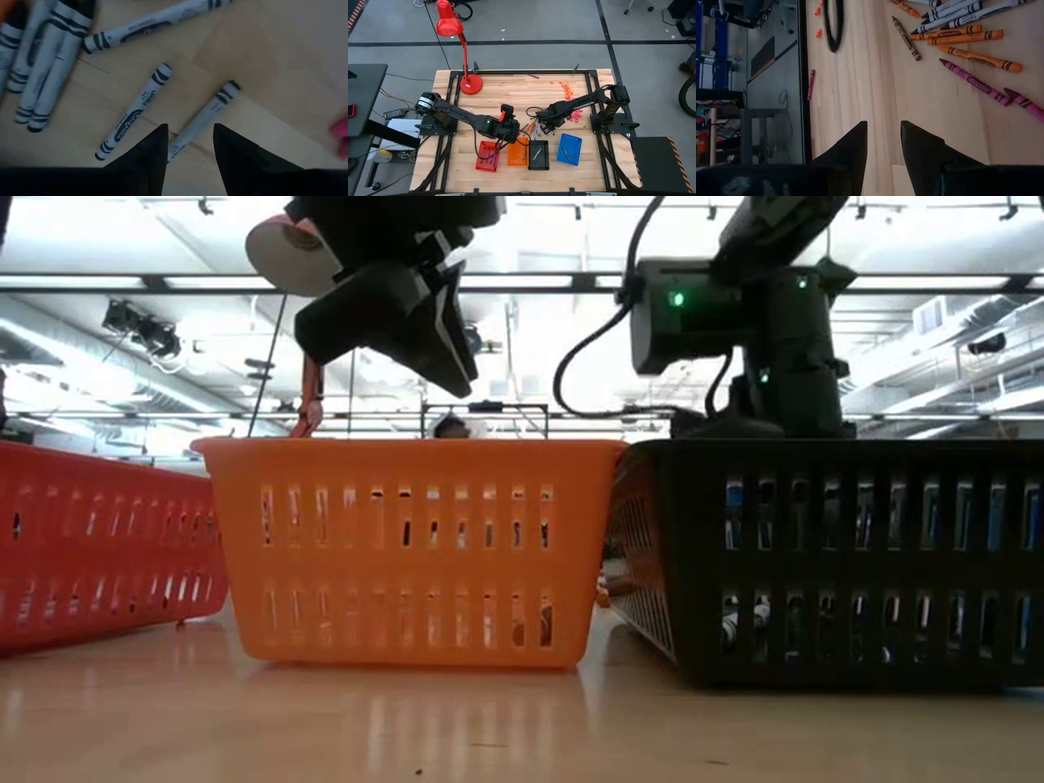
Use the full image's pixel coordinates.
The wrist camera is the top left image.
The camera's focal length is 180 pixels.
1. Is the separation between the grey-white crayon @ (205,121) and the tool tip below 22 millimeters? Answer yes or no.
Yes
